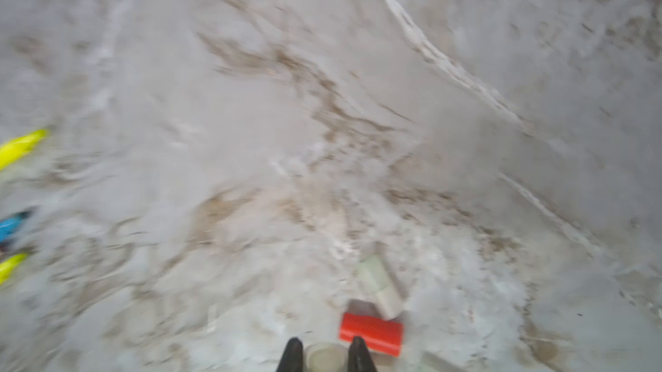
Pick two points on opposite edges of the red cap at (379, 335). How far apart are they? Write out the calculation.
True size ≈ 3.7 cm
Edges: (341, 325), (402, 341)
Size in pixels = √((402 - 341)² + (341 - 325)²) = 63 px
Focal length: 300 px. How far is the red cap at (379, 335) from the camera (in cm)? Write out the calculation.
Distance = focal length · true size / size in pixels = 300 · 3.7 / 63 = 17.6 cm
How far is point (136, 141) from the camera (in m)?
0.262
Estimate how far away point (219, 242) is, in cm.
23.0
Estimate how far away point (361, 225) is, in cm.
20.9
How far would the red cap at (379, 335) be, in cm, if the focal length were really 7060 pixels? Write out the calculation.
Distance = focal length · true size / size in pixels = 7060 · 3.7 / 63 = 414.6 cm
